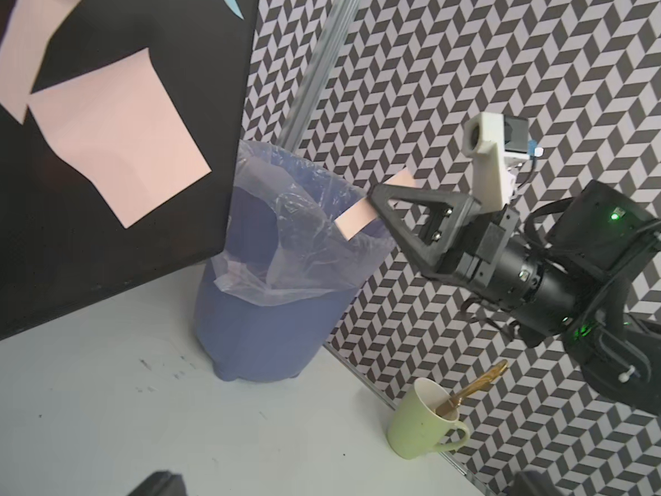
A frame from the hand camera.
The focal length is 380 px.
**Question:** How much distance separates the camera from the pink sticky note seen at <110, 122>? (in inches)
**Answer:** 8.5 inches

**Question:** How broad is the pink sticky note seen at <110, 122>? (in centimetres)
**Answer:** 6.9 centimetres

